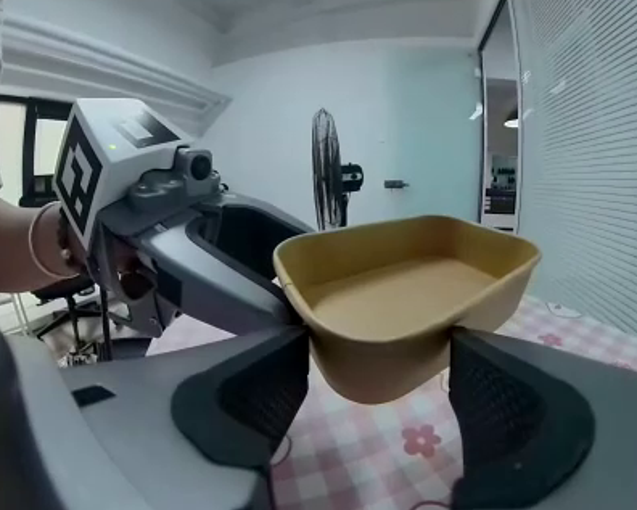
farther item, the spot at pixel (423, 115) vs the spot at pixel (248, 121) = the spot at pixel (248, 121)
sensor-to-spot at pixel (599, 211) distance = 0.4 metres
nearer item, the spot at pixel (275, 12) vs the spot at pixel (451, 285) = the spot at pixel (451, 285)
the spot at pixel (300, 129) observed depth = 2.2 metres
